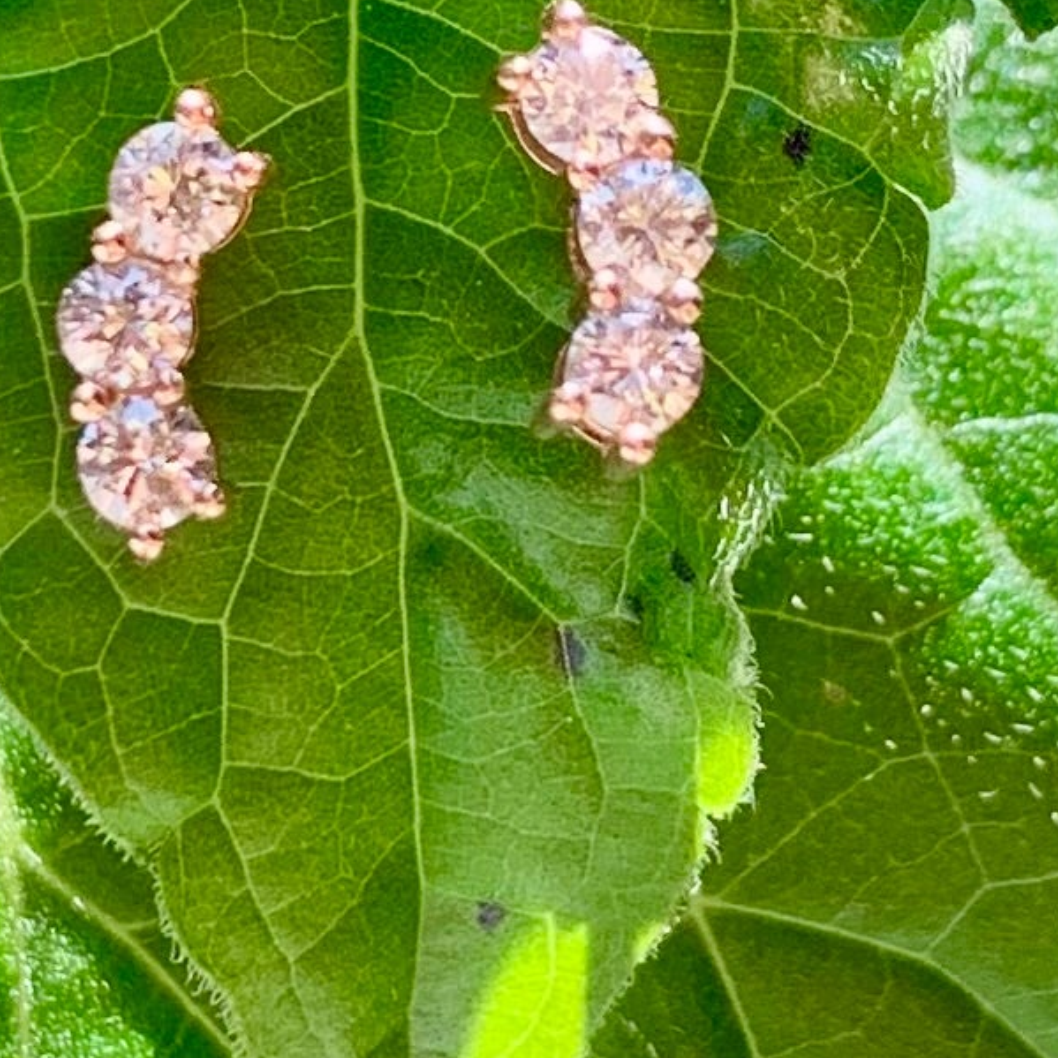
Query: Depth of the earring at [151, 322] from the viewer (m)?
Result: 0.134 metres.
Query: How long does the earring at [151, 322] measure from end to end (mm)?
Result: 12 millimetres.
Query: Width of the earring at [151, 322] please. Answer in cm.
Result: 0.4 centimetres.
